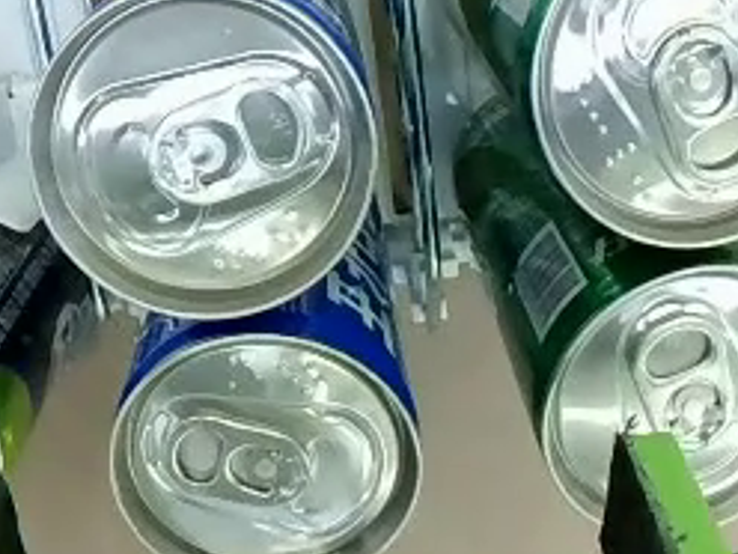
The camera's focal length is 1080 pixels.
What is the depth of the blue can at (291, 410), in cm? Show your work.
True size ≈ 4.9 cm
Edges: (115, 445), (410, 388)
Size in pixels = sqrt((410 - 115)^2 + (445 - 388)^2) = 300 px
Depth = focal length * true size / size in pixels = 1080 * 4.9 / 300 = 17.6 cm
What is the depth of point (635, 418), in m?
0.162
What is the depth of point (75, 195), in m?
0.157
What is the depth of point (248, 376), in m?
0.167
